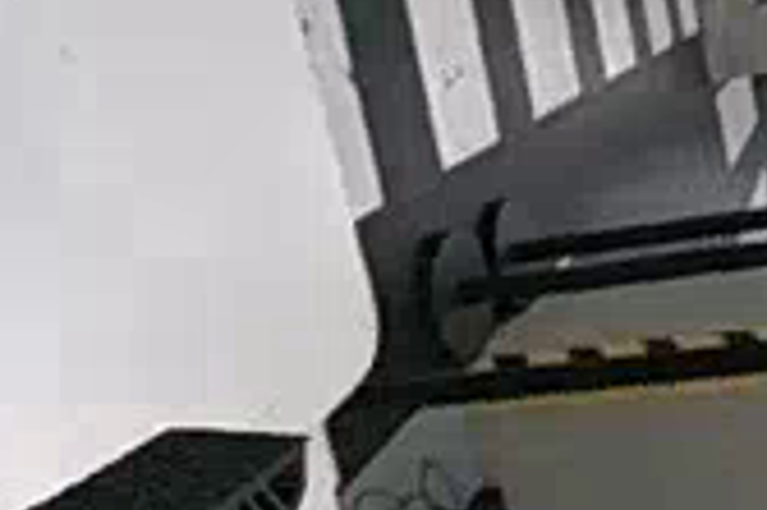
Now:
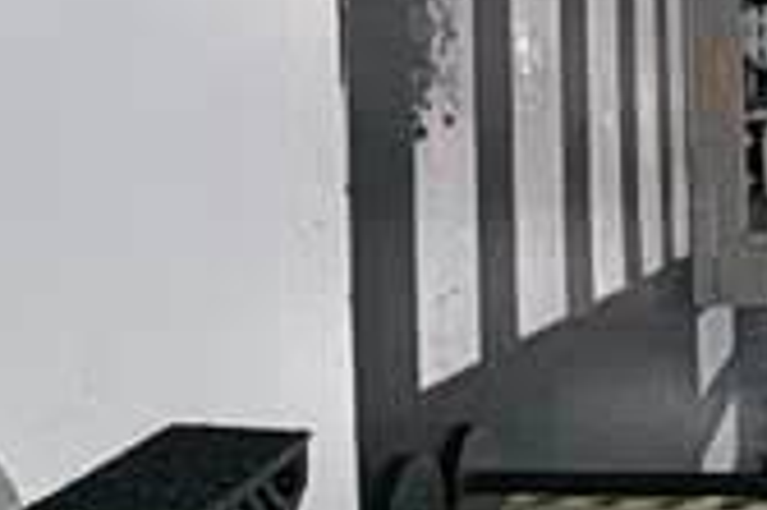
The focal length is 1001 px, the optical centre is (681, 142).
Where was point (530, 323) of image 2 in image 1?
[544, 102]
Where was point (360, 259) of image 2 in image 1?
[356, 44]
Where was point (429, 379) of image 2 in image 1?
[451, 159]
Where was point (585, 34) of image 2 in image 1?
out of view
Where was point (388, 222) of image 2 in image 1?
[378, 6]
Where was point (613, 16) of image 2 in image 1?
out of view
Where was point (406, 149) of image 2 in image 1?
out of view
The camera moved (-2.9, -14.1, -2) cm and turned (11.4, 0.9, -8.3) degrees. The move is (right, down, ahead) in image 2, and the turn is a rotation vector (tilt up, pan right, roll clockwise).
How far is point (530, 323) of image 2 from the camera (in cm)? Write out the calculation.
Same point in image 1: (544, 102)
Lens distortion: small
With the camera's turn undone = (544, 102) rotated by (-11.4, -0.9, 8.3) degrees = (519, 281)
Disparity in y = 281 - 323 = -42 px
Pixels from centre = 281 - 142 = 139 px
Depth = (focal length × move down - pixels from centre × move ahead) / disparity = (1001 × (-14.1) - 139 × (-2)) / (-42) = (-14114.1 - (-278)) / (-42) = -13836.1 / (-42) = 329.4 cm
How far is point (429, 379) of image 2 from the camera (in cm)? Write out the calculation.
Same point in image 1: (451, 159)
Lens distortion: small
With the camera's turn undone = (451, 159) rotated by (-11.4, -0.9, 8.3) degrees = (415, 325)
Disparity in y = 325 - 379 = -54 px
Pixels from centre = 325 - 142 = 183 px
Depth = (focal length × move down - pixels from centre × move ahead) / disparity = (1001 × (-14.1) - 183 × (-2)) / (-54) = (-14114.1 - (-366)) / (-54) = -13748.1 / (-54) = 254.6 cm
